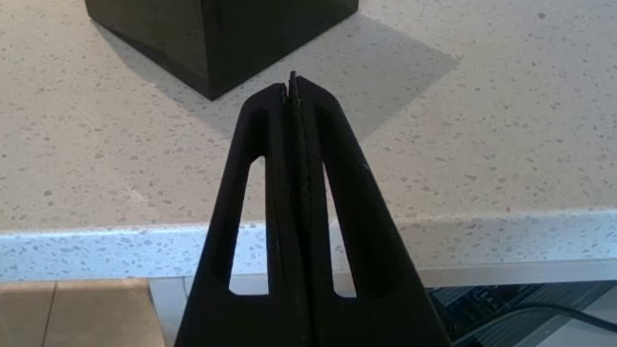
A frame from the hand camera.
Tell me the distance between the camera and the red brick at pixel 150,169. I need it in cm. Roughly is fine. This photo doesn't show any red brick.
For this image, determine the depth of the counter at pixel 484,67. I need it in cm. Roughly is fine. 36cm
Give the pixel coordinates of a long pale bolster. There isn't a long pale bolster in this view.
